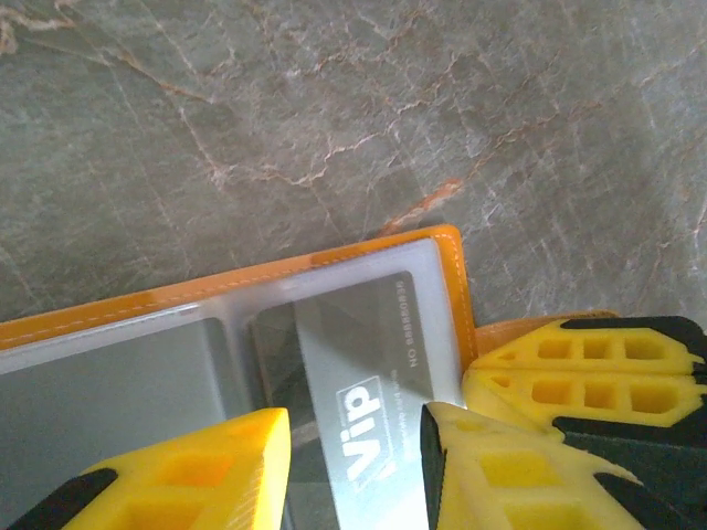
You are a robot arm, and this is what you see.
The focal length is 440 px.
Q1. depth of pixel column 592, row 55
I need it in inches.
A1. 8.4 in

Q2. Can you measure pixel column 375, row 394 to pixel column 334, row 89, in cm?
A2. 9.4 cm

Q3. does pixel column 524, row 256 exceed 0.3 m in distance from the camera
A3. no

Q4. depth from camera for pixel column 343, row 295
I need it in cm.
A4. 12.3 cm

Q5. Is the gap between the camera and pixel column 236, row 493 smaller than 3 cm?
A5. no

